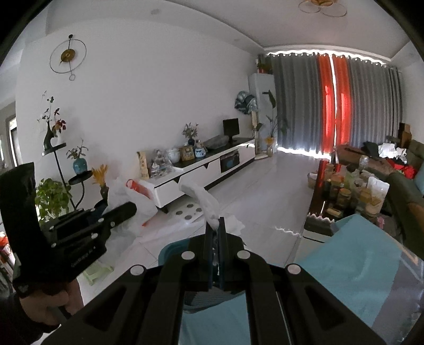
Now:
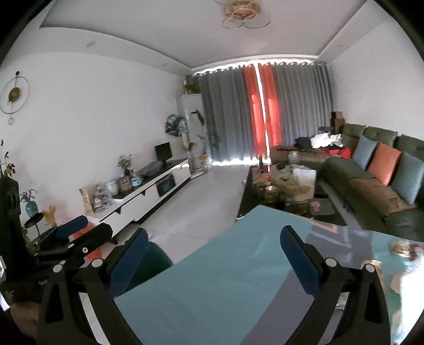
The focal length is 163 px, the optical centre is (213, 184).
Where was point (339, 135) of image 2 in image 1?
[405, 150]
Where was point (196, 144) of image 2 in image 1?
[265, 125]
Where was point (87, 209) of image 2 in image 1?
[143, 173]
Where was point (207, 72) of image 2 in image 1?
[280, 54]
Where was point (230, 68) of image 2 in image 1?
[305, 53]
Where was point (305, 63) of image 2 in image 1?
[378, 63]
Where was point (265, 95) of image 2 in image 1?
[338, 89]
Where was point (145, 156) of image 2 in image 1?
[211, 128]
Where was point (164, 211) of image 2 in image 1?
[223, 188]
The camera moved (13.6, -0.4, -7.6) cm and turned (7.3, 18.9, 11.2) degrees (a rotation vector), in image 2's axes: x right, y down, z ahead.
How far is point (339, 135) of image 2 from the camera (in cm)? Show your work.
In image 1: (405, 150)
Lens distortion: too large to triangulate
Depth by eye ≈ 222.0 cm
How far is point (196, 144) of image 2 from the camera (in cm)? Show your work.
In image 1: (265, 125)
Lens distortion: too large to triangulate
Depth by eye ≈ 345.8 cm
